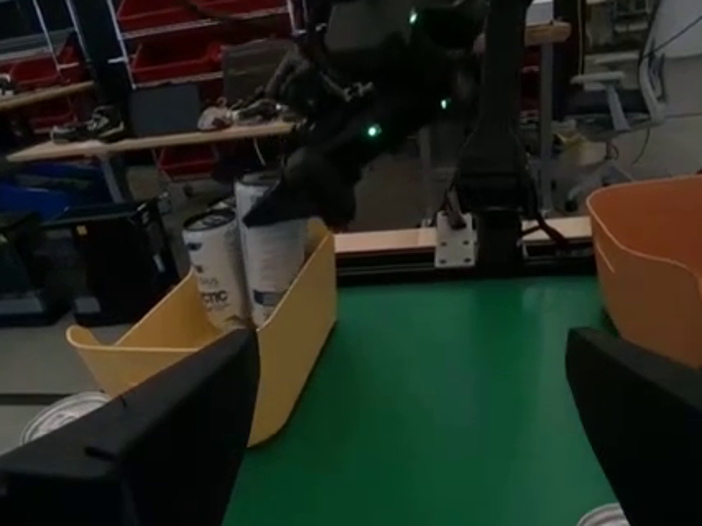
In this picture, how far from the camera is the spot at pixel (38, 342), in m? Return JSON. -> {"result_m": 2.472}
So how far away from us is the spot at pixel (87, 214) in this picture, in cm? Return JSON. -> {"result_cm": 238.8}
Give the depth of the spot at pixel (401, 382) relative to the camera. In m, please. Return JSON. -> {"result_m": 0.513}
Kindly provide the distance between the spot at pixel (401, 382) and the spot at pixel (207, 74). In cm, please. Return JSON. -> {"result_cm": 329.0}
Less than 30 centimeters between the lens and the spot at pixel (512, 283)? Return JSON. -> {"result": false}
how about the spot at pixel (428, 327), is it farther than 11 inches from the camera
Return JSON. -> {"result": true}
